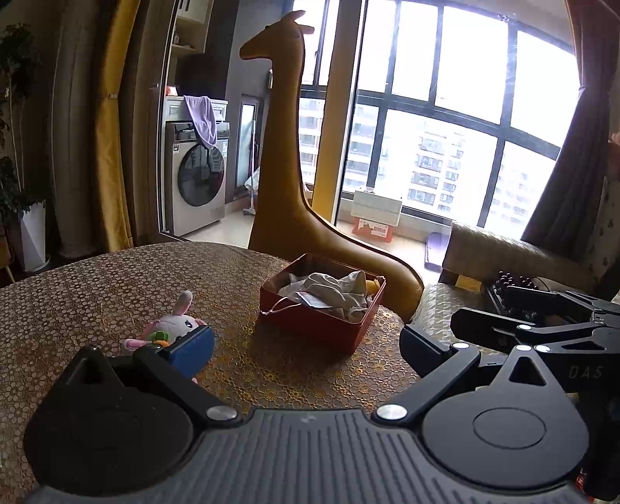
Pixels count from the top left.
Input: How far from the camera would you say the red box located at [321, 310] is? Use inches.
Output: Around 16.9 in.
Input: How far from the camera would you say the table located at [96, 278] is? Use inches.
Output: Around 19.8 in.
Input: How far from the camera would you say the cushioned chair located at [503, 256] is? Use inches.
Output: Around 27.8 in.
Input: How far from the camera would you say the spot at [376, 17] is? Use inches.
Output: Around 72.3 in.
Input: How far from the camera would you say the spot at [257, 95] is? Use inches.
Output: Around 91.0 in.
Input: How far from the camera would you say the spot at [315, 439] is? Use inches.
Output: Around 2.0 in.
